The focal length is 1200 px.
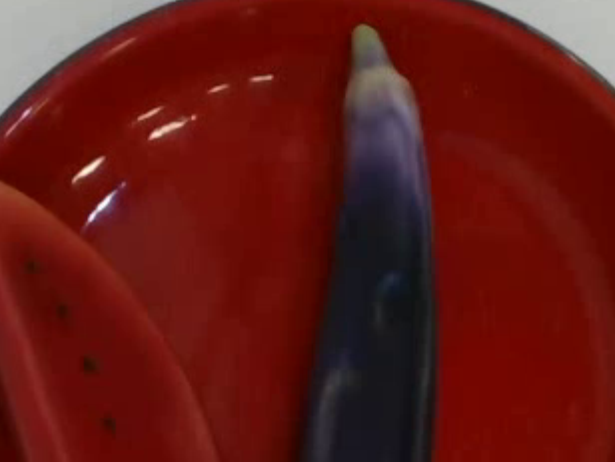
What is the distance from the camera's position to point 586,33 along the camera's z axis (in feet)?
1.381

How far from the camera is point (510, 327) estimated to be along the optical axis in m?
0.379

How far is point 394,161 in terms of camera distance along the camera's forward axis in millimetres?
372

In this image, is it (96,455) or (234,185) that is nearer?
(96,455)

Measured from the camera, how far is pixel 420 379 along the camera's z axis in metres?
0.343

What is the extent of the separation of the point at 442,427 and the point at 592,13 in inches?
6.19

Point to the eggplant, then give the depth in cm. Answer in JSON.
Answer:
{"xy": [370, 363], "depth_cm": 34.4}

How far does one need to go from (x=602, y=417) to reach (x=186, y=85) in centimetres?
17.7

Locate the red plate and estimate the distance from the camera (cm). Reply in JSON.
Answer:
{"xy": [556, 303], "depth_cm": 38.0}

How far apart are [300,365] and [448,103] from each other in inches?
4.01

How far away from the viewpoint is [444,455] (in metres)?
0.363

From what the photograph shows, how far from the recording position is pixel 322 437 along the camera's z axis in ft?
1.102

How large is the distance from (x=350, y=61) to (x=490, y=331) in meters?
0.103

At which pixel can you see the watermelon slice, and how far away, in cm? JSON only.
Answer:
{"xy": [84, 413], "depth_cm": 31.5}

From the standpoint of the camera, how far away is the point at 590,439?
0.359m

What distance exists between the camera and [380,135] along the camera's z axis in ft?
1.235

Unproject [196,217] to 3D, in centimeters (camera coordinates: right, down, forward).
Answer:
(-3.7, -0.5, 40.8)

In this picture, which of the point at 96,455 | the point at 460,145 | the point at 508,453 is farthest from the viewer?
the point at 460,145

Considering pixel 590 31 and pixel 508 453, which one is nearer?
pixel 508 453

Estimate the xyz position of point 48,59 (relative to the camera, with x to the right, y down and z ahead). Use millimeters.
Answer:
(-93, -61, 445)
